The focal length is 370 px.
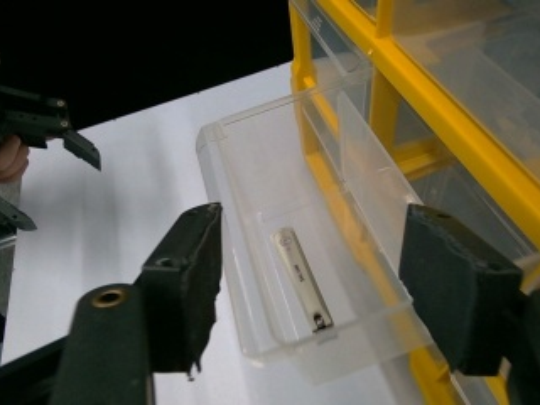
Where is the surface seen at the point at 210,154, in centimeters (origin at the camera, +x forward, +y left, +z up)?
(18.5, 3.0, 2.4)

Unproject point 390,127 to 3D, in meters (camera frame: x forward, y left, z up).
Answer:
(0.227, -0.075, 0.047)

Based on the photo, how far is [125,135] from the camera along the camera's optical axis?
1.653 ft

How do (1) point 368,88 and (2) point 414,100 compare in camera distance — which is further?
(1) point 368,88

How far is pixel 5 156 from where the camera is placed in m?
0.347

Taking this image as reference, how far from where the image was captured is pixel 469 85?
136 millimetres

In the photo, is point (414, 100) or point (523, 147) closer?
point (523, 147)

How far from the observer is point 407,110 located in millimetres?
221

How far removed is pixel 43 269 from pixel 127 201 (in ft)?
0.370

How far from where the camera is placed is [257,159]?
0.693ft

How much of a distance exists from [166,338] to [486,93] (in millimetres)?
132

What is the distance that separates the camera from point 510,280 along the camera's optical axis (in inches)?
2.65

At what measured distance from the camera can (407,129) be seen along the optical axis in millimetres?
233

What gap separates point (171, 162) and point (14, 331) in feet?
0.789

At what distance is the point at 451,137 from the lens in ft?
0.470

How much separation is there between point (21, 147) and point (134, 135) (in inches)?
6.16

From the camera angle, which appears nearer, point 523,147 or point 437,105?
point 523,147
